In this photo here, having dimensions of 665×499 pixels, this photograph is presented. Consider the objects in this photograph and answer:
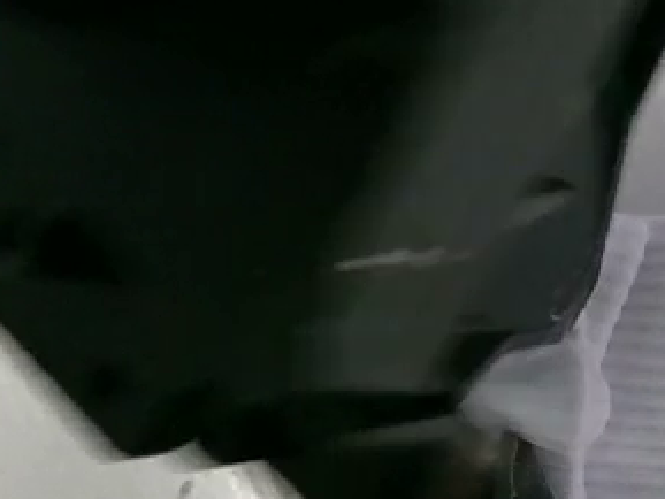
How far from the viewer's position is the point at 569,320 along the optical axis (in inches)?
5.46

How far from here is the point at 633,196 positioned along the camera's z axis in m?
0.160

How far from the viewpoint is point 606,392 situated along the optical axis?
152 millimetres

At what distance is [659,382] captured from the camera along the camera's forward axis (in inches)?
5.97

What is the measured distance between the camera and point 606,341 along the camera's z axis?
0.508ft

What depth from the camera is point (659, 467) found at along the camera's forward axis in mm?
149

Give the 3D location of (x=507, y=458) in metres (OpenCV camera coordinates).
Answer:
(0.025, 0.030, 0.125)

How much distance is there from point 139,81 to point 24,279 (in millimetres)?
21

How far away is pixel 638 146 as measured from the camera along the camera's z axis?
16.1cm

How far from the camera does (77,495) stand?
181mm

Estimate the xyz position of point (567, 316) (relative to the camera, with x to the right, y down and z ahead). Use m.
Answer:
(0.035, 0.010, 0.131)

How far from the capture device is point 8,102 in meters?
0.059

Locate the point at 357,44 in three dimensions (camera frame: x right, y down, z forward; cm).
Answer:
(0.1, -1.0, 4.6)
